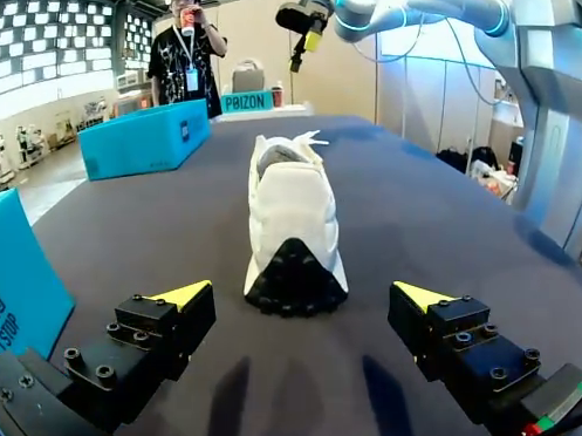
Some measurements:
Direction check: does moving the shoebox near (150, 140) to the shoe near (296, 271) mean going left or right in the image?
right

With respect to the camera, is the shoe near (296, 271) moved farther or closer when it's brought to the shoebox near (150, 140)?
farther

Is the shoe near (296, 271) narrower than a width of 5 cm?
no

